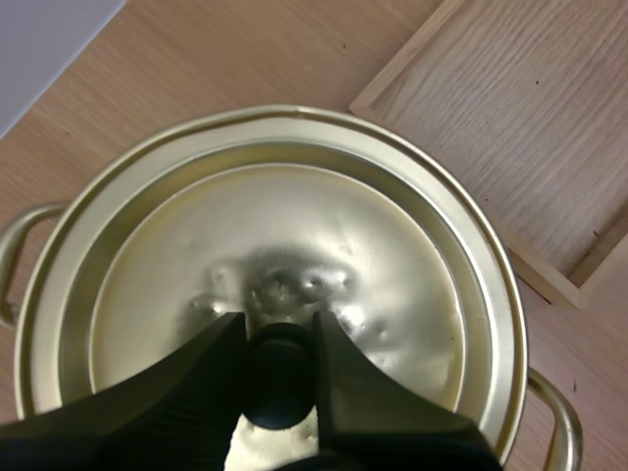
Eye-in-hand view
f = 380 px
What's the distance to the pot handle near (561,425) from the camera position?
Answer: around 5.0 in
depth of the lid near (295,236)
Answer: around 5.6 in
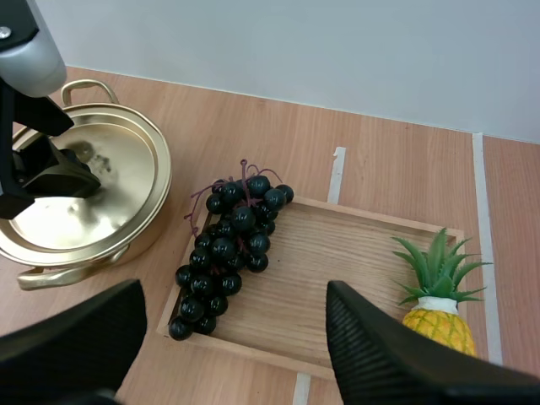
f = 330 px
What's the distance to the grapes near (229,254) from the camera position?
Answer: around 10.8 in
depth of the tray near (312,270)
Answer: around 12.6 in
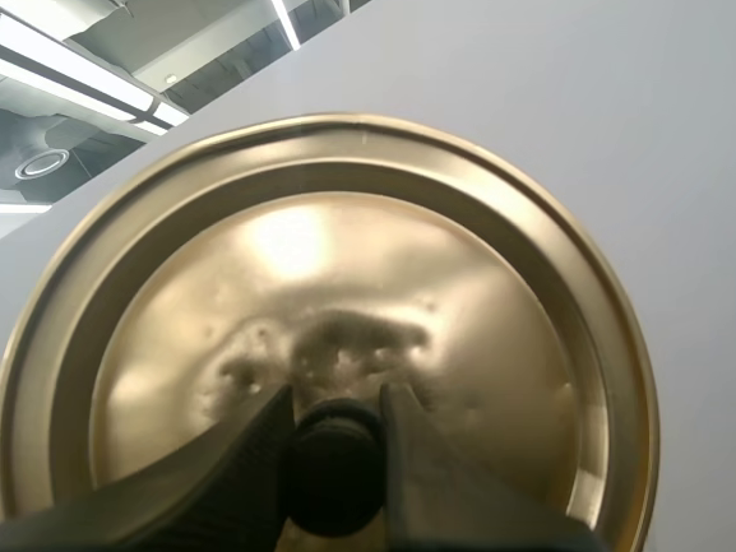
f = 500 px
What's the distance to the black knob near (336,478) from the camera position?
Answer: around 4.2 in
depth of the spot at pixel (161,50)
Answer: around 50.4 in
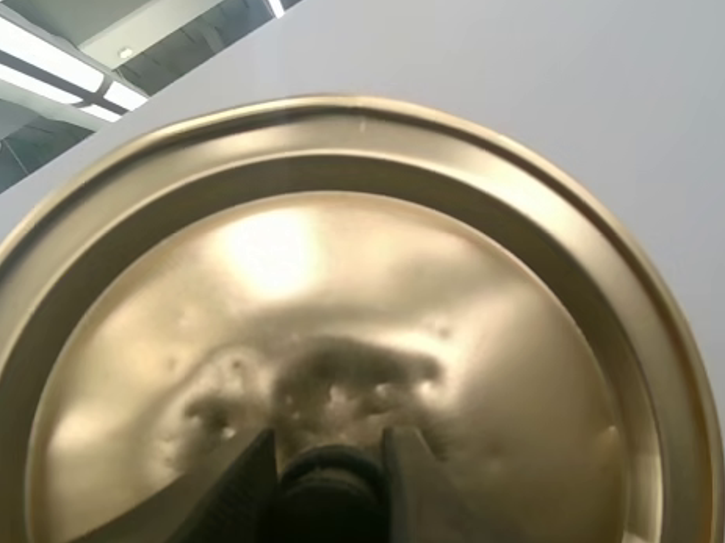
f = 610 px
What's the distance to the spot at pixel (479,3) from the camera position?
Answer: around 15.5 in
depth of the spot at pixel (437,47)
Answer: around 15.4 in
